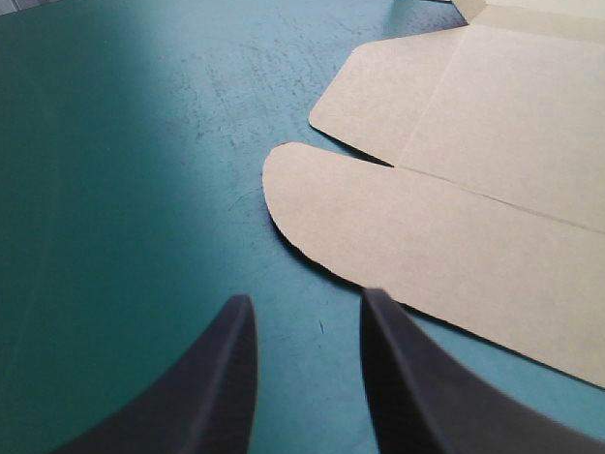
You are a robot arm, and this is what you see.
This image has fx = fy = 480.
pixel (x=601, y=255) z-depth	29.9 centimeters
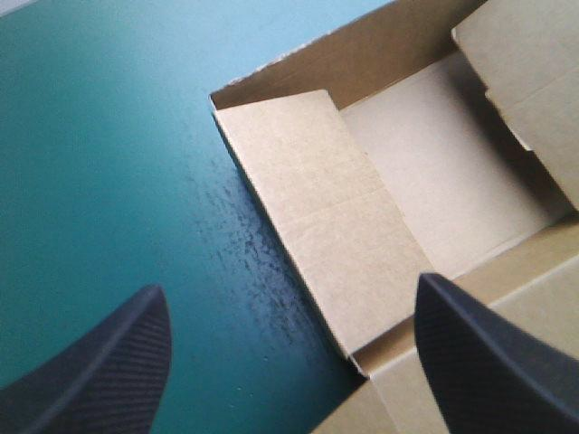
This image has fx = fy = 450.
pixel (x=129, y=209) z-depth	39.9 centimeters
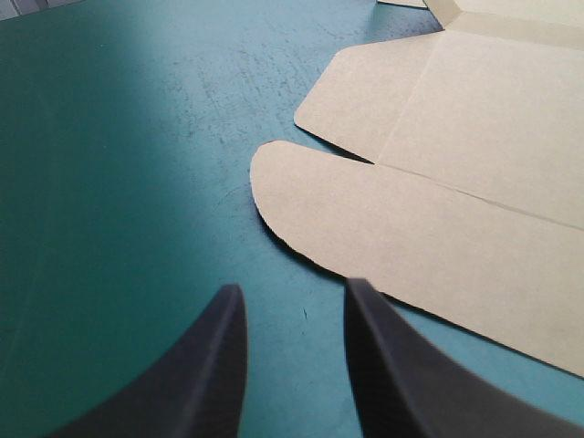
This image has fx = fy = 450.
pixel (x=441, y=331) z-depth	27.0 centimeters
